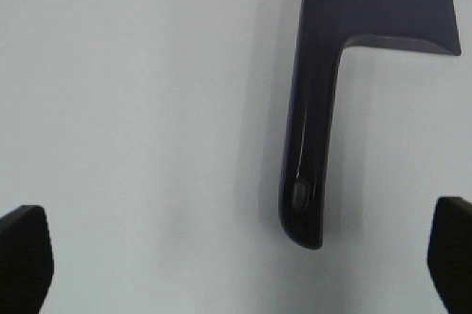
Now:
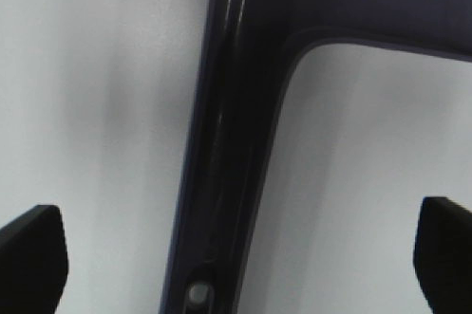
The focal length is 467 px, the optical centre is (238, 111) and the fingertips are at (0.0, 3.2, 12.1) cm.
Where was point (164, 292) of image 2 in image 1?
[281, 187]
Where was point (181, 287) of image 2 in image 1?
[291, 184]
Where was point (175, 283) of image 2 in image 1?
[287, 181]
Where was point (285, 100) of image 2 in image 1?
[337, 78]
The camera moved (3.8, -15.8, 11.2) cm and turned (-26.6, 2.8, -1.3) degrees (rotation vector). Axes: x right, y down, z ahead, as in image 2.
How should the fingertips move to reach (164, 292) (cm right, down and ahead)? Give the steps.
Match in image 1: (281, 187)
Lens distortion: small
Corrected for the turn = (281, 187) rotated by (26.6, -2.8, 1.3) degrees = (259, -34)
Shift in y = -34 - 292 = -326 px
Pixels from centre = -34 - 111 = -145 px
Depth = (focal length * move down - pixels from centre * move ahead) / shift = (467 * (-15.8) - (-145) * 11.2) / (-326) = (-7378.6 - (-1624)) / (-326) = -5754.6 / (-326) = 17.7 cm
Right of the camera = (x - centre x) * depth / focal length = (164 - 238) * 17.7 / 467 = -2.8 cm
Down from the camera = (y - centre y) * depth / focal length = (292 - 111) * 17.7 / 467 = 6.9 cm
Offset = (right, down, depth) - fingertips = (-2.8, 6.9, 17.7) - (0.0, 3.2, 12.1) = (-2.8, 3.7, 5.6) cm
Between the fingers? no
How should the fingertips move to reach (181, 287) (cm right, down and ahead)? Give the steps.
Match in image 1: (291, 184)
Lens distortion: small
Corrected for the turn = (291, 184) rotated by (26.6, -2.8, 1.3) degrees = (270, -37)
Shift in y = -37 - 287 = -324 px
Pixels from centre = -37 - 111 = -148 px
Depth = (focal length * move down - pixels from centre * move ahead) / shift = (467 * (-15.8) - (-148) * 11.2) / (-324) = (-7378.6 - (-1657.6)) / (-324) = -5721 / (-324) = 17.7 cm
Right of the camera = (x - centre x) * depth / focal length = (181 - 238) * 17.7 / 467 = -2.2 cm
Down from the camera = (y - centre y) * depth / focal length = (287 - 111) * 17.7 / 467 = 6.7 cm
Offset = (right, down, depth) - fingertips = (-2.2, 6.7, 17.7) - (0.0, 3.2, 12.1) = (-2.2, 3.5, 5.6) cm
Between the fingers? no
